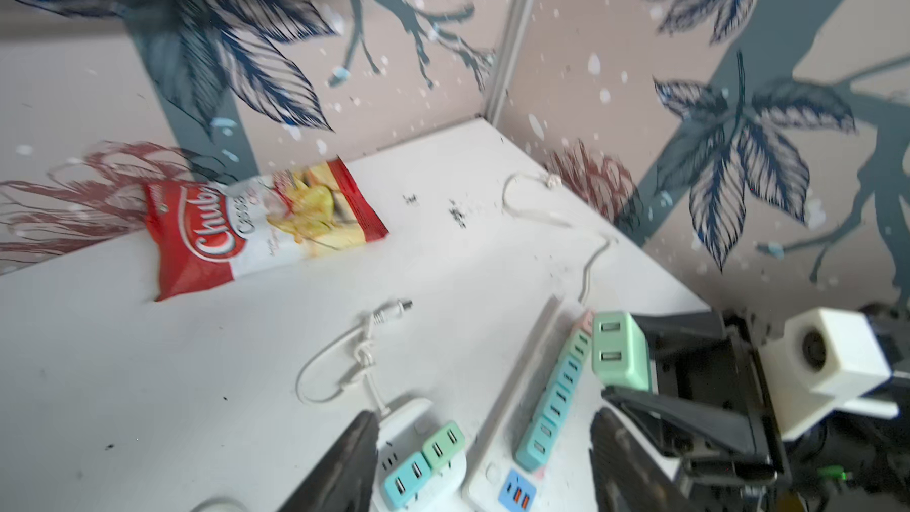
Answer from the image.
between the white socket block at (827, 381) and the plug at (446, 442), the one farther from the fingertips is the plug.
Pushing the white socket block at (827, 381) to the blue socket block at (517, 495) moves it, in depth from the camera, farther
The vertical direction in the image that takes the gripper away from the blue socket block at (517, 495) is up.
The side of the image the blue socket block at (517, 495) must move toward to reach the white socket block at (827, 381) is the right.
